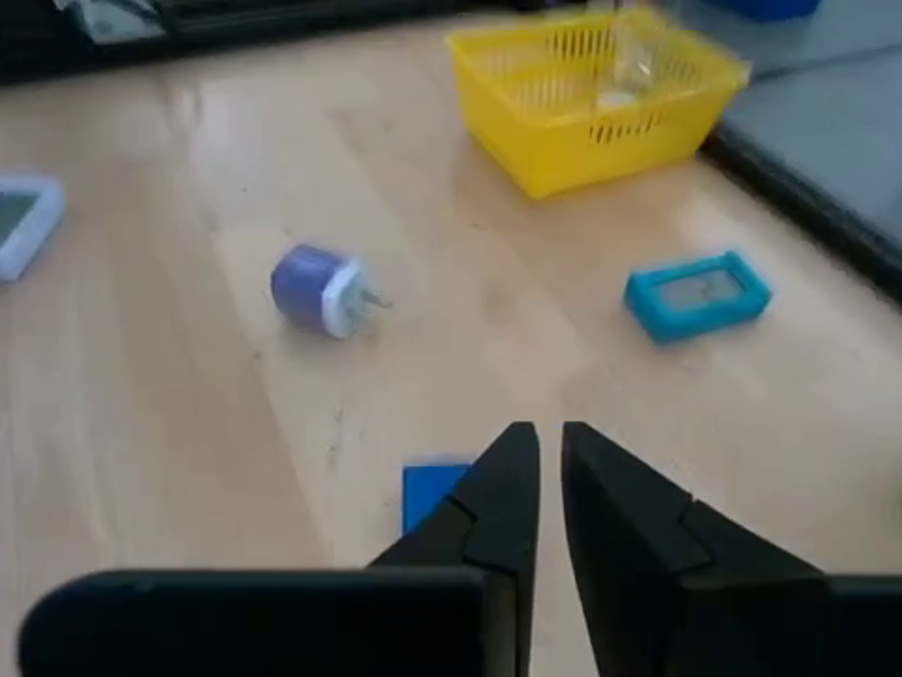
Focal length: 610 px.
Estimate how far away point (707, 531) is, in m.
0.07
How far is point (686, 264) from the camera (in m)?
0.30
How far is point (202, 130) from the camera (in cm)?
38.4
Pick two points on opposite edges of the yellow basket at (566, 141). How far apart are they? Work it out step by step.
Real size ≈ 16.8 cm
Edges: (464, 120), (746, 73)
Size in pixels = √((746 - 464)² + (120 - 73)²) = 286 px
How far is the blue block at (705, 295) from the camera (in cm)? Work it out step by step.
Real size ≈ 6.5 cm
Edges: (632, 311), (763, 283)
Size in pixels = √((763 - 632)² + (311 - 283)²) = 134 px
Depth = focal length · real size / size in pixels = 610 · 6.5 / 134 = 29.6 cm
